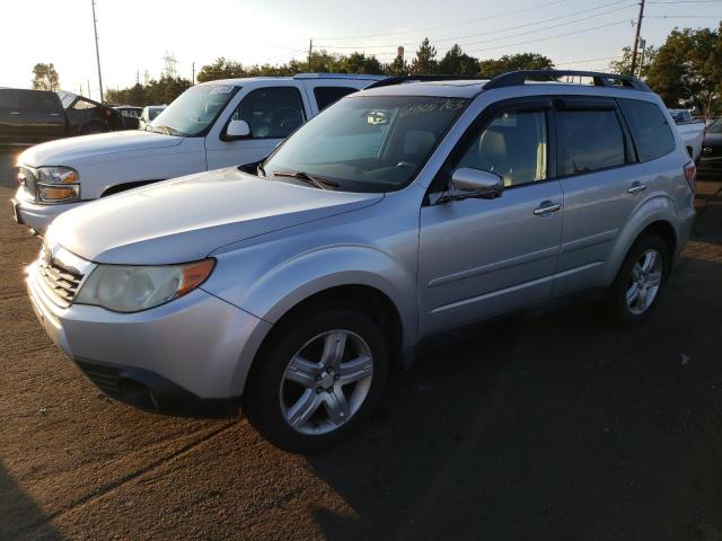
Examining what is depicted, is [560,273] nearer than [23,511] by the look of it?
No

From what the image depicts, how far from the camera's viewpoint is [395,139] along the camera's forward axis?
362cm

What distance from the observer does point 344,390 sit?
3105 mm

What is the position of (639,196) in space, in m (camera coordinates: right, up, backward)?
(2.01, 0.53, -4.31)

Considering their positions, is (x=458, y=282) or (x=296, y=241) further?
(x=458, y=282)

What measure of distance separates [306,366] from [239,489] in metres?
0.63

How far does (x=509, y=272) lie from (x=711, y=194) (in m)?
10.4

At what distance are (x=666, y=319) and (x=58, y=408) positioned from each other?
4546mm

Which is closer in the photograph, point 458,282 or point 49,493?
point 49,493

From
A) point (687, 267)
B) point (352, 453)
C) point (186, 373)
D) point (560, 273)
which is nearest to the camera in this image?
point (186, 373)

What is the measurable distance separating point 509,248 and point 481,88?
0.98 meters

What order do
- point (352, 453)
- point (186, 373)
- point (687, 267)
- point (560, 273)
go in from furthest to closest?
point (687, 267) → point (560, 273) → point (352, 453) → point (186, 373)

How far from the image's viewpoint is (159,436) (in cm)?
310

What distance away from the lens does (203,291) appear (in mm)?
2449

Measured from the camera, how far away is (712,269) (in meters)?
6.42

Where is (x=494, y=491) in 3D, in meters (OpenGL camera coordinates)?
(0.61, -1.02, -2.74)

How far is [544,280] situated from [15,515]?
3.09 meters

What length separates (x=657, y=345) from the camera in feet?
14.5

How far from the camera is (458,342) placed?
3.50 meters

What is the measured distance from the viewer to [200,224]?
2.77 metres

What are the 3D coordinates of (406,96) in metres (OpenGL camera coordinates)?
(0.29, 1.12, -3.84)

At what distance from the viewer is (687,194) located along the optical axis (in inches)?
189

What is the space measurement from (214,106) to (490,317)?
409cm
